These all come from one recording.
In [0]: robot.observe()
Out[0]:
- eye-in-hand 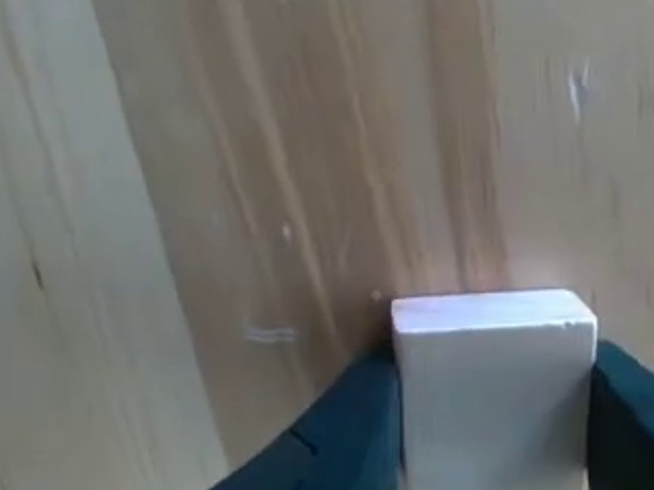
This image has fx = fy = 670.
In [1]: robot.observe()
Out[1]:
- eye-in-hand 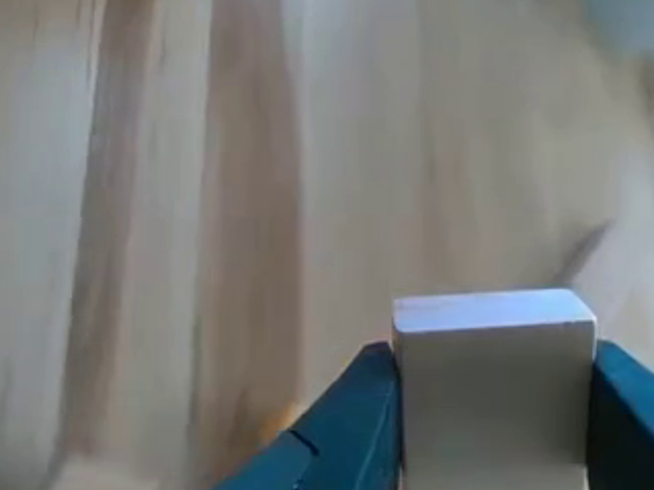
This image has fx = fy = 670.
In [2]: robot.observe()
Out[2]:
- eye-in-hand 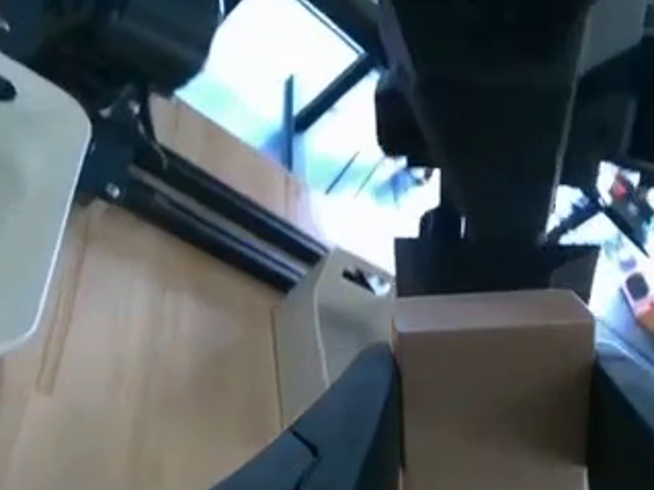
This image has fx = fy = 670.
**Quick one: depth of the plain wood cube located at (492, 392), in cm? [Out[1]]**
Maybe 9.9 cm.

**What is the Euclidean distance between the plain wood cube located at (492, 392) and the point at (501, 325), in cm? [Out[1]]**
Around 1.1 cm.

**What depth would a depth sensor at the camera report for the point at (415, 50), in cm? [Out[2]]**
Roughly 15.0 cm from the viewpoint.

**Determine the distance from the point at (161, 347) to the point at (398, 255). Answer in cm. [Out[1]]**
About 11.3 cm, straight-line.

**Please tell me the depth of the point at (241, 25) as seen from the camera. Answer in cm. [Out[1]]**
I'd estimate 32.3 cm.

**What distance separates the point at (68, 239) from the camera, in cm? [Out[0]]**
Looks like 10.4 cm.

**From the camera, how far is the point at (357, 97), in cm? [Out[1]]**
Roughly 33.3 cm.

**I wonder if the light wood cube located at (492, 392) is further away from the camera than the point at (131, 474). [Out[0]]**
No.

